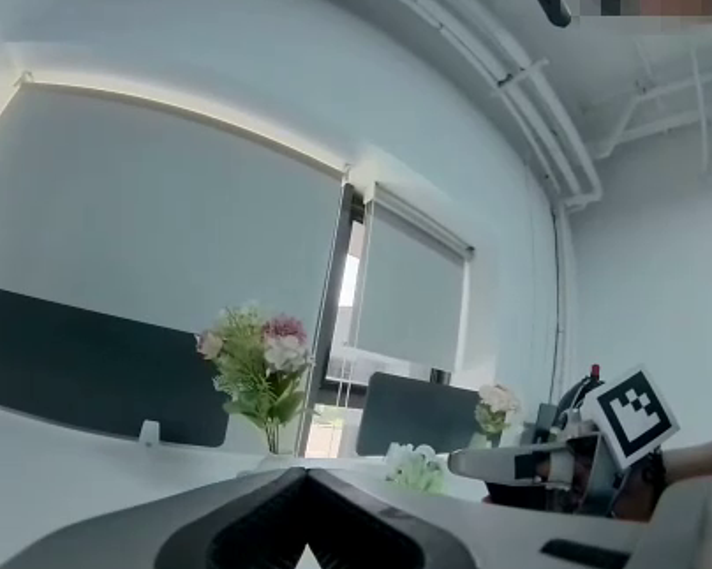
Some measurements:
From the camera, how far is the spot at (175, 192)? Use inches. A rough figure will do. It's 26 in away.
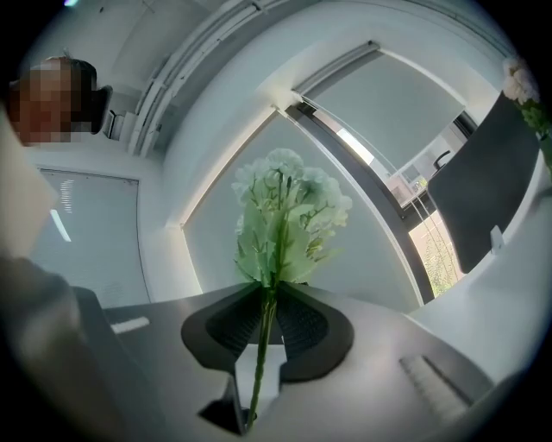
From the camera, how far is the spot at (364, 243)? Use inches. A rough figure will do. It's 15 in away.
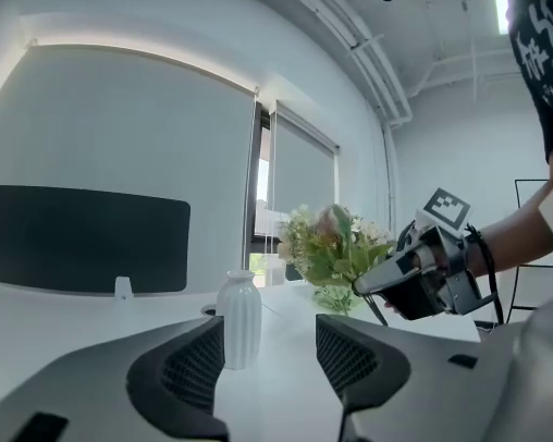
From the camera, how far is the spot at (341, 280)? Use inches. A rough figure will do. It's 8 in away.
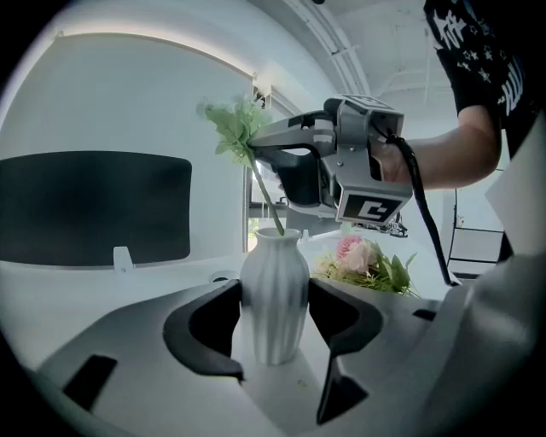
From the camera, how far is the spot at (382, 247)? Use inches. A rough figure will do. It's 19 in away.
